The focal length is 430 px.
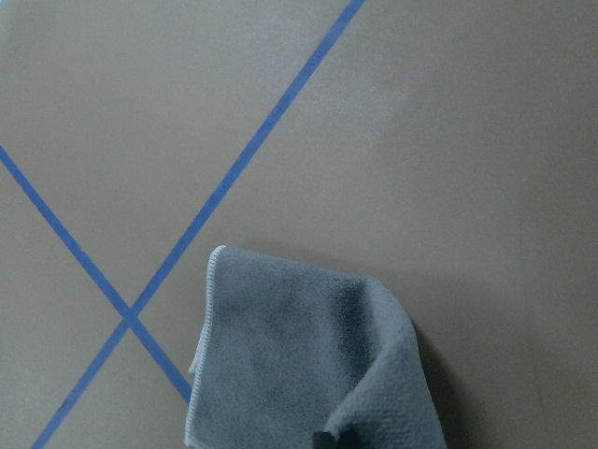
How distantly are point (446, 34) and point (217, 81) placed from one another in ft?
0.60

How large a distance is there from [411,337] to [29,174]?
1.363 feet

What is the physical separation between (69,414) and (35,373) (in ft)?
0.19

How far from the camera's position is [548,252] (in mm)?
238

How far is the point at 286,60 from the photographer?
34.0cm

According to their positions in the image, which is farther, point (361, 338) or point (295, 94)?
point (295, 94)

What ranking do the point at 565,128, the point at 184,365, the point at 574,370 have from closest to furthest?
the point at 574,370 < the point at 565,128 < the point at 184,365

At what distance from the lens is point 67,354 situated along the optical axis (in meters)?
0.37

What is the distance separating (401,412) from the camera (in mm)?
177

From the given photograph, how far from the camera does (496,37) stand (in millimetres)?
275

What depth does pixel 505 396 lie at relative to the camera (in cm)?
23.2

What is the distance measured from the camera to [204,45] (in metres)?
0.38

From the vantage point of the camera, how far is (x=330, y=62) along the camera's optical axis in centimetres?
32.2

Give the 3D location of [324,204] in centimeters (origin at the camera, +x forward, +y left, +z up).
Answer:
(30.0, -1.8, 1.3)

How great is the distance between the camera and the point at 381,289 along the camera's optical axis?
259 mm

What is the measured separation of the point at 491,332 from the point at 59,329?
13.79 inches

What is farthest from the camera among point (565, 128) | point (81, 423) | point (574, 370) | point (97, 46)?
point (97, 46)

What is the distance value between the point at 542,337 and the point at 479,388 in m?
0.04

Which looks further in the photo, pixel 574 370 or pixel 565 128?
pixel 565 128

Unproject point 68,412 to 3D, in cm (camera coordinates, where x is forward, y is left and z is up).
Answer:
(35.6, 19.1, -15.7)

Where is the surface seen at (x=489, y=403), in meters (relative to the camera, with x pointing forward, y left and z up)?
(0.234, -0.103, -0.099)

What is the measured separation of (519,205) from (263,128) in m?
0.19

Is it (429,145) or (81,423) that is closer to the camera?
(429,145)
